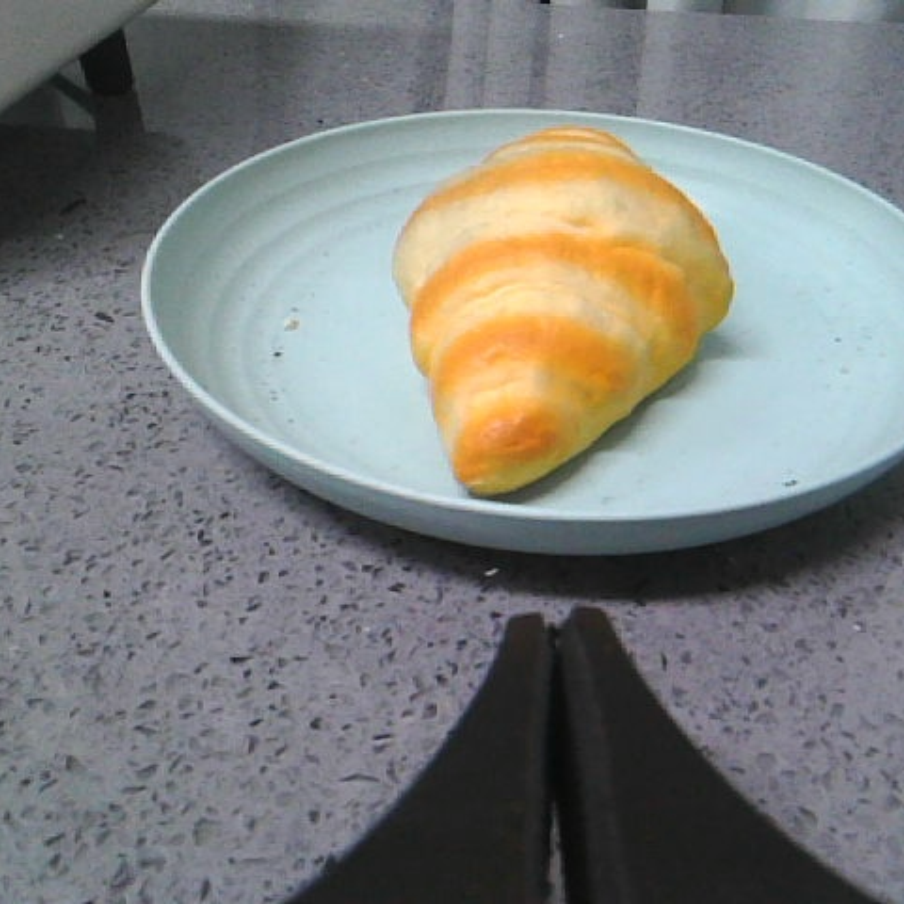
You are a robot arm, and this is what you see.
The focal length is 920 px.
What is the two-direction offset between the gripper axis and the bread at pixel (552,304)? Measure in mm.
Left by 2 millimetres, up by 28 millimetres.
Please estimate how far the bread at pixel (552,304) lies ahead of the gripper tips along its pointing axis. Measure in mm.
94 millimetres.
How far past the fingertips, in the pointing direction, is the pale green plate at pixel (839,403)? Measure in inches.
4.6 inches.
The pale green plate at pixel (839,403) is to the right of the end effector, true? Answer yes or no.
Yes.
